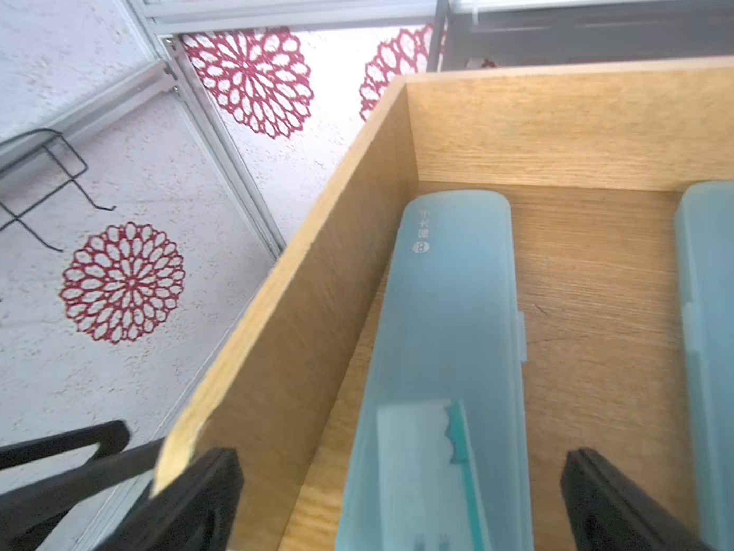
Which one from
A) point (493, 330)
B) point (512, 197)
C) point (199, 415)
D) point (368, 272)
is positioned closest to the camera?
point (199, 415)

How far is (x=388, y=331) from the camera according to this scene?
18.4 cm

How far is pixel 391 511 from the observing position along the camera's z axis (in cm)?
13.5

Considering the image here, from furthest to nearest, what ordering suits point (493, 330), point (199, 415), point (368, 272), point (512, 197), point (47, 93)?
point (47, 93)
point (512, 197)
point (368, 272)
point (493, 330)
point (199, 415)

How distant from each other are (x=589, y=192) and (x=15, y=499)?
327 millimetres

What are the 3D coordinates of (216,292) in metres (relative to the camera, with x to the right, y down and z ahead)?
(-0.290, 0.029, 0.725)

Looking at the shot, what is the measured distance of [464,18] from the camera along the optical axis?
319 mm

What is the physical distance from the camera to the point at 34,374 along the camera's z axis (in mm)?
496

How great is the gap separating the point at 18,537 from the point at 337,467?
122 mm

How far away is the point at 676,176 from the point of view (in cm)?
21.1

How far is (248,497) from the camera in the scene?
0.441 feet

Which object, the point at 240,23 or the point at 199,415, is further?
the point at 240,23

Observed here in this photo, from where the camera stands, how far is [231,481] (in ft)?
0.335

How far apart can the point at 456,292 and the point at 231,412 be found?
120 mm

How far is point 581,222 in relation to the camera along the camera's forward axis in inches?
8.70

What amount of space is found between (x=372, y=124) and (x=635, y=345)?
7.10 inches

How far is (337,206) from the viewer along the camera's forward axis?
169mm

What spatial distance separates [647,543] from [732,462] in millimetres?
100

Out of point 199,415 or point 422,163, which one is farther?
point 422,163

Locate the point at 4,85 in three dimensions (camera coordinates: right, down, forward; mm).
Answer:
(-378, -186, 408)

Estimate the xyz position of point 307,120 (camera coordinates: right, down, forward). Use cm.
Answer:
(-8.5, -21.3, 52.9)

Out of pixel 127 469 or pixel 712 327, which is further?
pixel 127 469

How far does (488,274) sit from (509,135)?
0.339 feet
